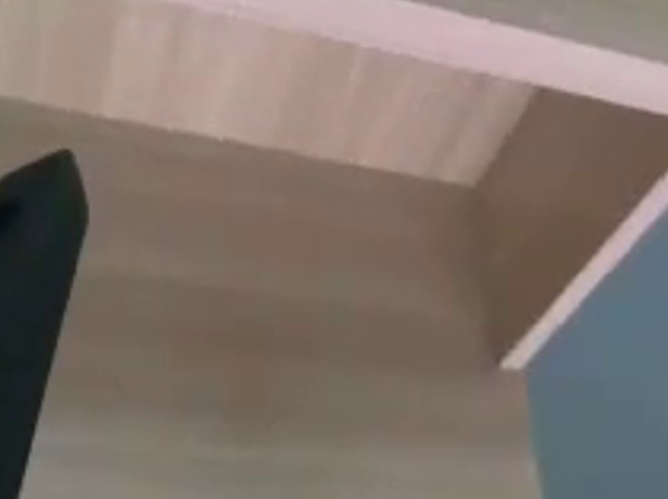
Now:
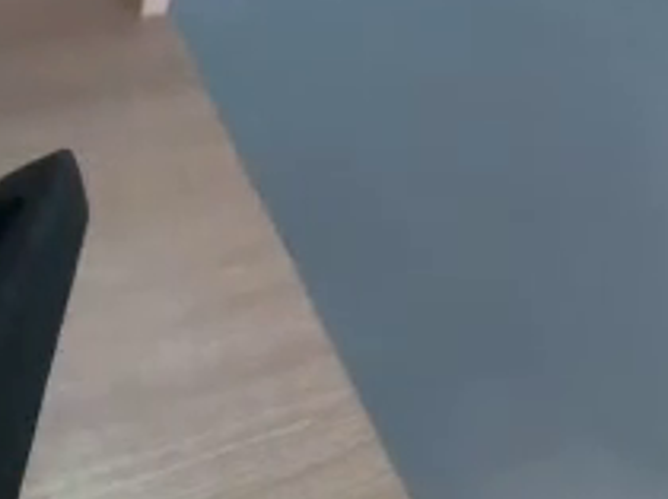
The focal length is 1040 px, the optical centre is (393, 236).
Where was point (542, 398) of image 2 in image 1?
out of view
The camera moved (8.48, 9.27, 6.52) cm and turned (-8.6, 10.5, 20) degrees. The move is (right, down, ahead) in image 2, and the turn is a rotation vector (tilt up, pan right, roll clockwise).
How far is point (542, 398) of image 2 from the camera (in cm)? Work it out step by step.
Match in image 1: out of view, so can't triangulate
Depth by eye ≈ 132.7 cm
